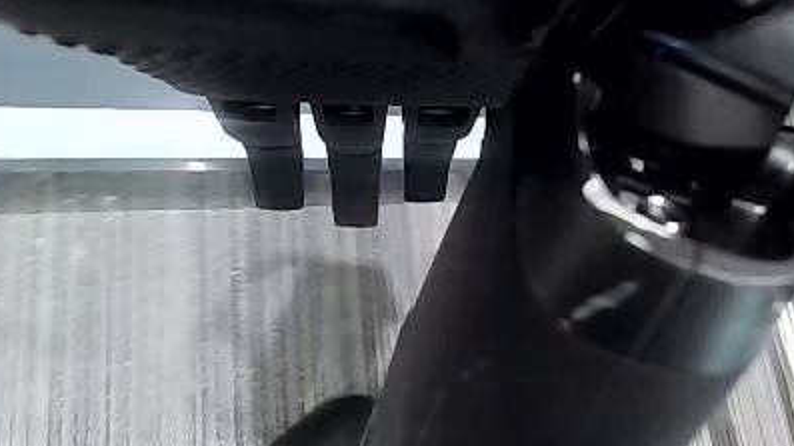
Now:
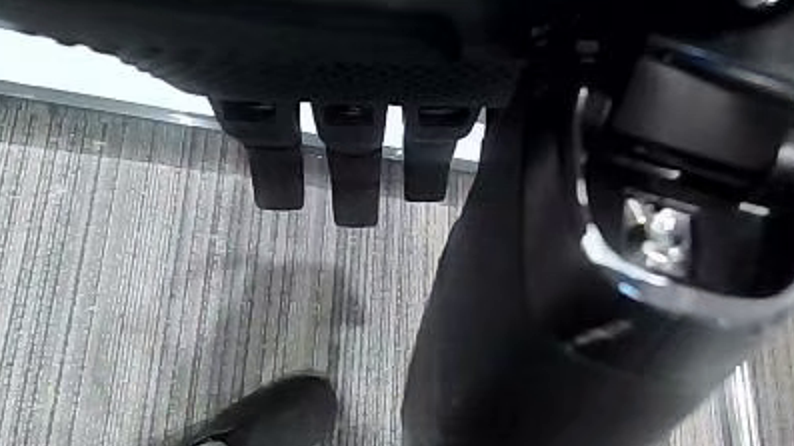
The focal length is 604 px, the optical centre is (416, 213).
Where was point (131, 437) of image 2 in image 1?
out of view
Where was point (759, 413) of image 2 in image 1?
out of view
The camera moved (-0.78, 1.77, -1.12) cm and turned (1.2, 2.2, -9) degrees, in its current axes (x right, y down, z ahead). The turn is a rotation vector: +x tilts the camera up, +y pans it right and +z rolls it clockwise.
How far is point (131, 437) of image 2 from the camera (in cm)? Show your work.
In image 1: out of view, so can't triangulate
Estimated depth ≈ 52.2 cm
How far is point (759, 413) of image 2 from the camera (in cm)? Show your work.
In image 1: out of view, so can't triangulate
Estimated depth ≈ 75.7 cm
